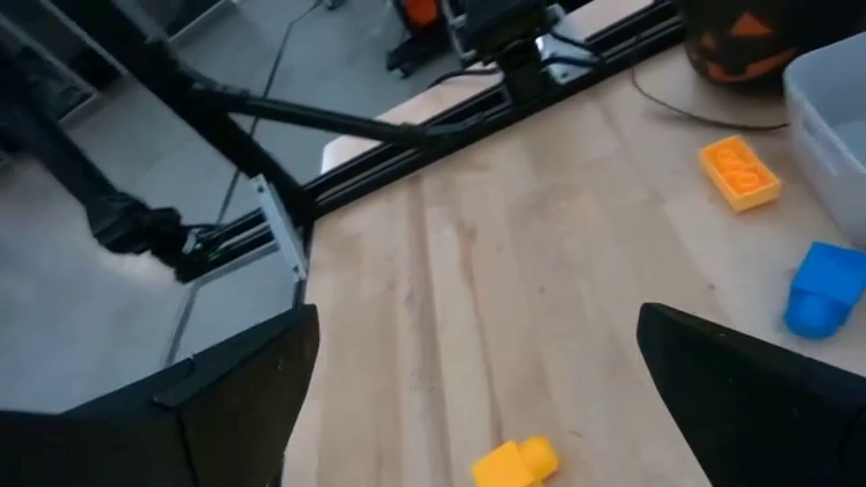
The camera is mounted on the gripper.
Prompt: Compared with panning left, does panning the camera right carry less or more chance of the orange block at <747, 183> blocking the middle of the view?
Response: more

Prompt: Cutting the print down the middle and keeping only the left piece, would you still have most of the orange block at <747, 183>?
Response: no

